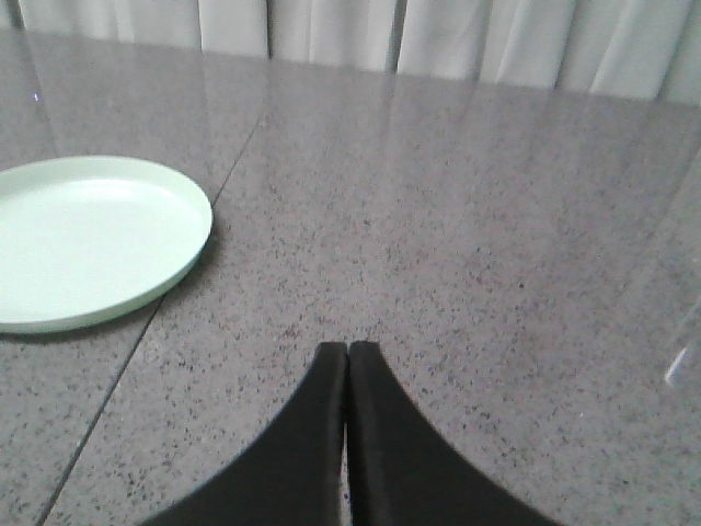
How much extra depth does the spot at pixel (237,185) have over the spot at pixel (33,502), in inches?
Answer: approximately 8.6 in
Give me the range from the camera to the spot at pixel (463,26). (Unit: inches)
Answer: approximately 27.2 in
please estimate depth for the spot at pixel (517,326)
(Unit: inches)
Answer: approximately 13.8 in
the spot at pixel (329,238) further than 40 in from cam
Answer: no
The spot at pixel (389,471) and the spot at pixel (98,162): how much farther off is the second one, in inches?
Answer: approximately 14.4 in
Between the spot at pixel (33,502) and the spot at pixel (389,471), how far is it, in inches?
Answer: approximately 9.3 in
